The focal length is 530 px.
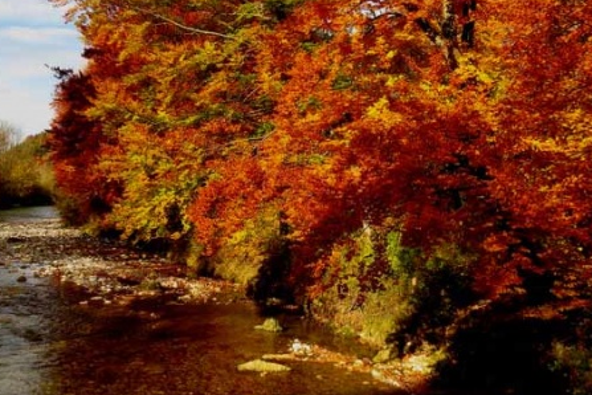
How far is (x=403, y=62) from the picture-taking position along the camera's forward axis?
13.2 m

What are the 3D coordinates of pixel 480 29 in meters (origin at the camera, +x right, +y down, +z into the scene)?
(3.85, -3.52, 10.84)

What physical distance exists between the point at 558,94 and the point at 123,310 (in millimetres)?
12823

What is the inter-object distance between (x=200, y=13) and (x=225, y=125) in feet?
13.2

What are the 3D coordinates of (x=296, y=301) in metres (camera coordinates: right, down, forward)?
(0.00, 3.24, 16.99)

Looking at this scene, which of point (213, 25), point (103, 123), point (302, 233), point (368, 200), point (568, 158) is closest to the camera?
point (568, 158)

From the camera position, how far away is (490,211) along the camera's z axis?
975 cm

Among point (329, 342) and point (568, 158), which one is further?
point (329, 342)

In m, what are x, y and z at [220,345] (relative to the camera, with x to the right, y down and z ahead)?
(-1.81, 3.49, 12.90)

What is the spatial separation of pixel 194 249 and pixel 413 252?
12.2 metres

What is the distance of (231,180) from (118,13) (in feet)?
24.2

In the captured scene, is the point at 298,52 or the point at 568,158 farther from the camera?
the point at 298,52

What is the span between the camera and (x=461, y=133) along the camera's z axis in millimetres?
8875

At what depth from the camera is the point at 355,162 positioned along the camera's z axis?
9883 mm

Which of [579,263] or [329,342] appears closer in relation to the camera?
[579,263]

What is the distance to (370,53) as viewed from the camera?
11280 millimetres

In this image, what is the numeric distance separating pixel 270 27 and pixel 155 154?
5356mm

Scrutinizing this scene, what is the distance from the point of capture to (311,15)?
12.7 meters

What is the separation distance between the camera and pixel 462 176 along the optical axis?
9172 millimetres

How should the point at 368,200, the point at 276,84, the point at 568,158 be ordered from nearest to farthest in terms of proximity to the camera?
the point at 568,158 < the point at 368,200 < the point at 276,84

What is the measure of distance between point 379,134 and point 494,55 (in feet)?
9.34

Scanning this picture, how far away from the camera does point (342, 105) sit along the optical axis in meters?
10.4

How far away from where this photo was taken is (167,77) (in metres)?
16.5
